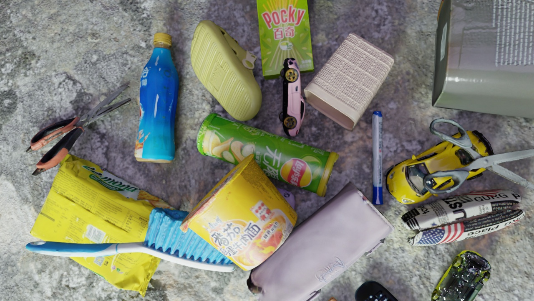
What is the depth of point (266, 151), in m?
0.57
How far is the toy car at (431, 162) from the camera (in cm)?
57.0
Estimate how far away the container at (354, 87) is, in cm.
58.2
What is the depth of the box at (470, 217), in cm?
54.6
